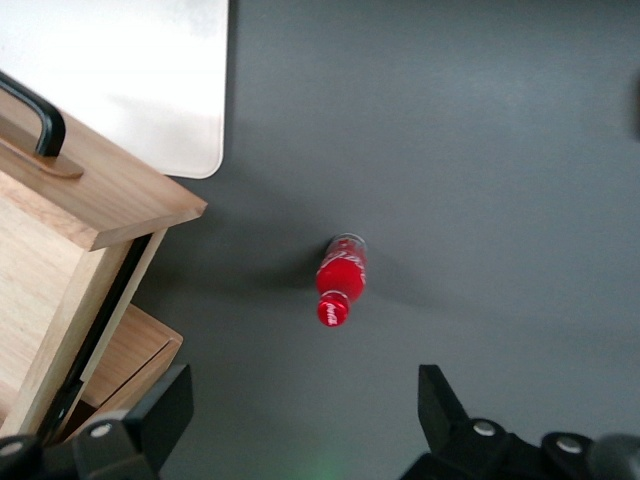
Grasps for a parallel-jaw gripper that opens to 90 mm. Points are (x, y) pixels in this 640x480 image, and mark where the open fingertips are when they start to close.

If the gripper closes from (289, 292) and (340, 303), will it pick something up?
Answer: No

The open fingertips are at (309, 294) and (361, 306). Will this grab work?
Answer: Yes

